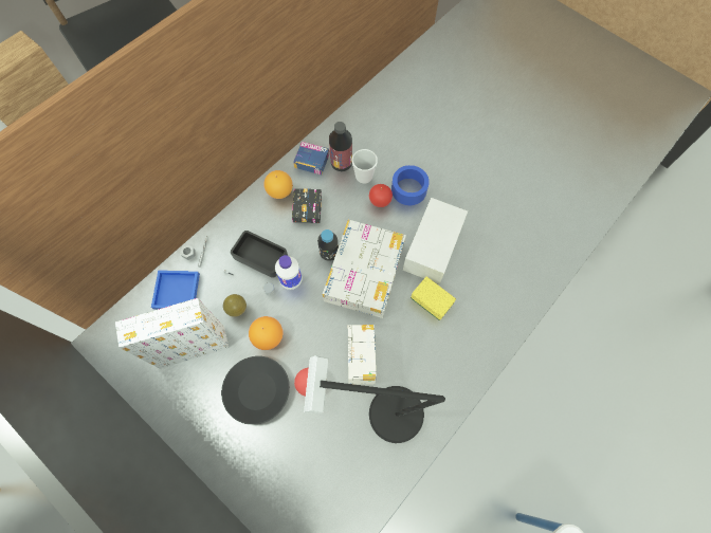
Is it more than 0.57 m from the camera to the bottle at (x=328, y=244)?
=> yep
What's the camera's distance to pixel (x=298, y=282) (m)?
=> roughly 1.28 m
Measure the tray at (x=175, y=288) to pixel (x=345, y=141), straight line. Measure in m.
=> roughly 0.58 m
Please report the distance between the lens and the sponge at (x=433, y=298). Measure in m.
=> roughly 1.25 m
